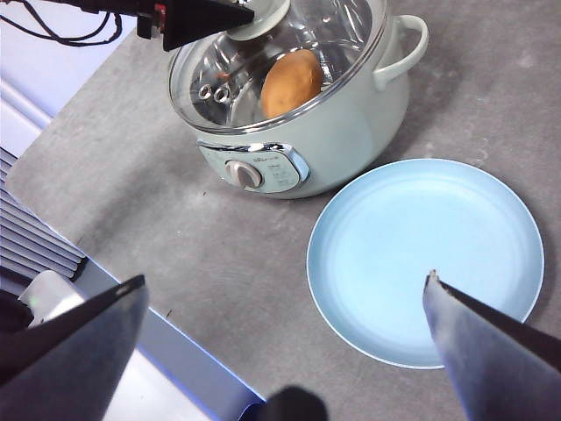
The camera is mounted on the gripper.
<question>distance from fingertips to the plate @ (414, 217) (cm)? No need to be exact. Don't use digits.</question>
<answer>Twenty-nine centimetres</answer>
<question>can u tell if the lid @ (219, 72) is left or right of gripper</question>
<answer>Left</answer>
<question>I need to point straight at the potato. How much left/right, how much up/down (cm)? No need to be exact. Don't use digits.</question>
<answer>Right by one centimetre / up by five centimetres</answer>
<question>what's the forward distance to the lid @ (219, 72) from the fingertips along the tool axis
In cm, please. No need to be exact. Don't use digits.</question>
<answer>Thirty-eight centimetres</answer>
